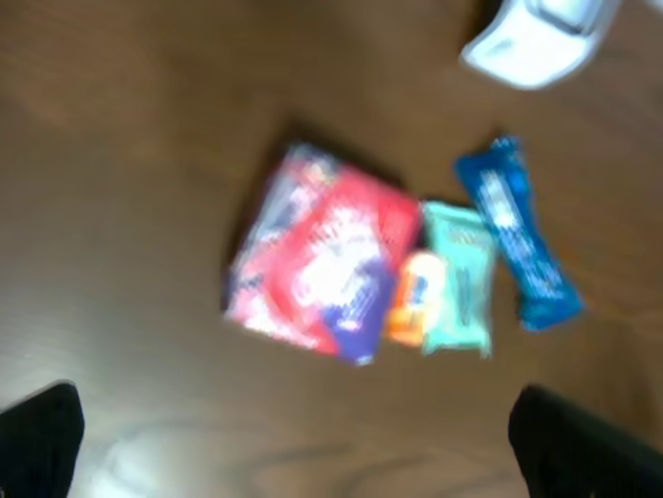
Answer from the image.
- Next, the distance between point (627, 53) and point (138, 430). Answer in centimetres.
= 59.3
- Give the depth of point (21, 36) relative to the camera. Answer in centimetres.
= 27.9
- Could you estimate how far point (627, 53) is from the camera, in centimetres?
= 49.5
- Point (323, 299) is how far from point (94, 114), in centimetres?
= 20.6
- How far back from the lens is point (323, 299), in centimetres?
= 31.3
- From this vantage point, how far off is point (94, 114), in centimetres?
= 30.0
